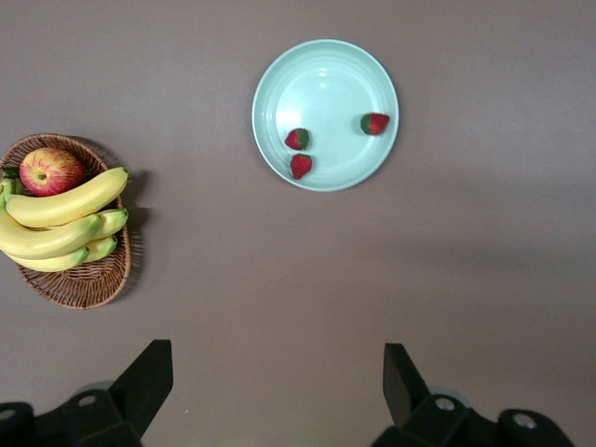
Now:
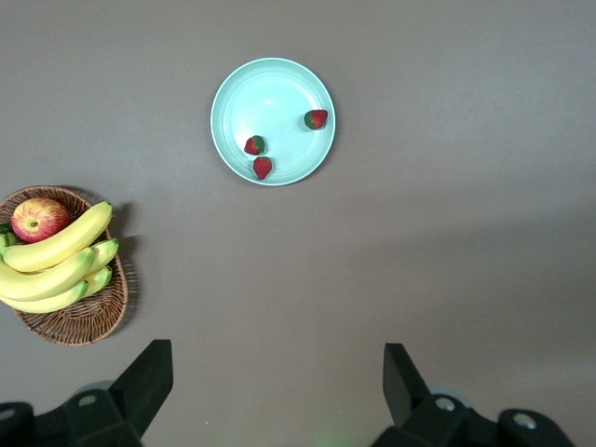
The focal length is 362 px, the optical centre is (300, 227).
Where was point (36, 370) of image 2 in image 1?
[29, 318]
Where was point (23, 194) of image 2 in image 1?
[38, 139]
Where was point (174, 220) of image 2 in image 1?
[193, 200]
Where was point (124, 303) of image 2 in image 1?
[124, 277]
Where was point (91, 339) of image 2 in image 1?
[85, 305]
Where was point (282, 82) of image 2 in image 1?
[345, 72]
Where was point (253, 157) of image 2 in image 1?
[293, 152]
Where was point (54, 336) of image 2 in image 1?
[49, 293]
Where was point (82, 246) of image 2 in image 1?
[89, 211]
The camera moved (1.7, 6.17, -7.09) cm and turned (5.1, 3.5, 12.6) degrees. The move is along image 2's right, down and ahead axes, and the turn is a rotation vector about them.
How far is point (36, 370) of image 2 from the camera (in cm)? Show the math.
In image 1: (29, 318)
Lens distortion: small
Without the rotation = (29, 318) rotated by (-5.1, -3.5, -12.6) degrees = (15, 424)
Shift in y = 424 - 370 = 54 px
Pixels from centre = 424 - 227 = 197 px
Depth = (focal length × move down - pixels from centre × move ahead) / shift = (362 × 6.17 - 197 × (-7.09)) / 54 = (2233.54 - (-1396.73)) / 54 = 3630.27 / 54 = 67.2 cm
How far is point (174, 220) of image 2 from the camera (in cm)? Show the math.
In image 1: (193, 200)
Lens distortion: small
Without the rotation = (193, 200) rotated by (-5.1, -3.5, -12.6) degrees = (169, 259)
Shift in y = 259 - 220 = 39 px
Pixels from centre = 259 - 227 = 32 px
Depth = (focal length × move down - pixels from centre × move ahead) / shift = (362 × 6.17 - 32 × (-7.09)) / 39 = (2233.54 - (-226.88)) / 39 = 2460.42 / 39 = 63.1 cm
